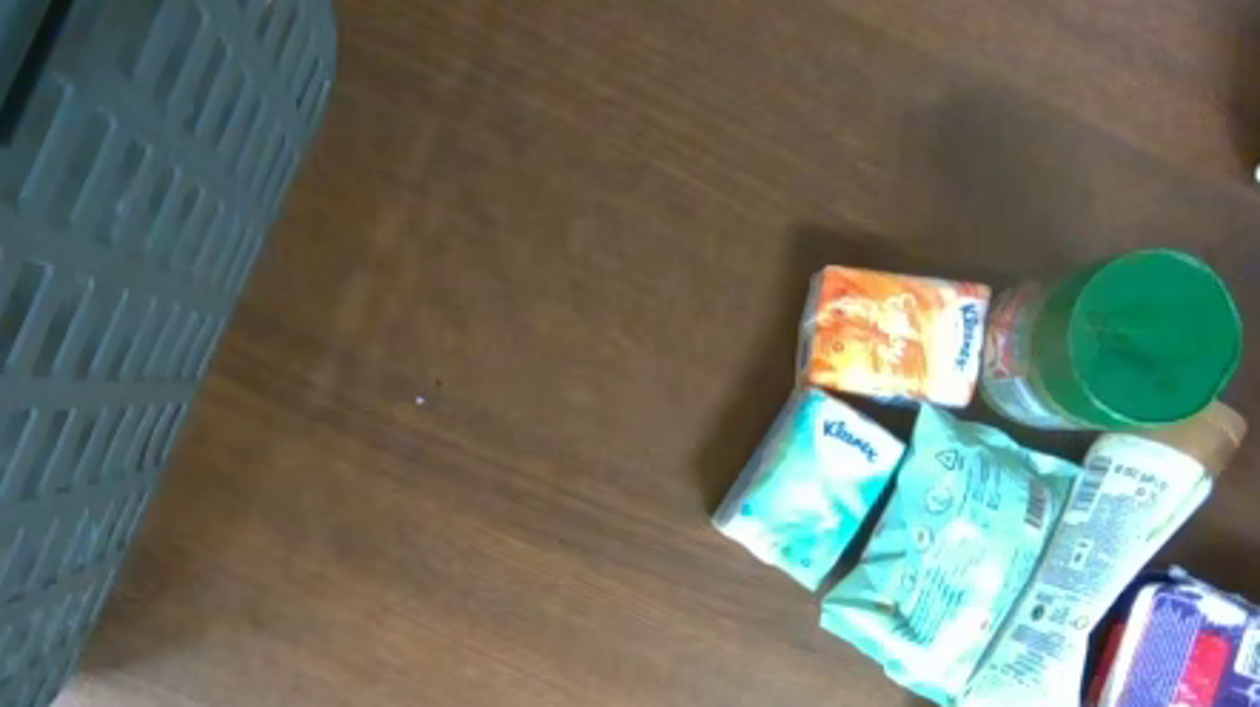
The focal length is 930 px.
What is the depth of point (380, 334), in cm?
41.6
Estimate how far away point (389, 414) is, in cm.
41.8
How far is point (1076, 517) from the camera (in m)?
0.38
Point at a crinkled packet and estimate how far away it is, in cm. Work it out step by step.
Pixel: (916, 605)
Endpoints: (887, 668), (1006, 434)
Size in pixels = √((1006 - 887)² + (668 - 434)²) = 263 px
Real size ≈ 11.3 cm
Depth = focal length × real size / size in pixels = 930 × 11.3 / 263 = 40.0 cm
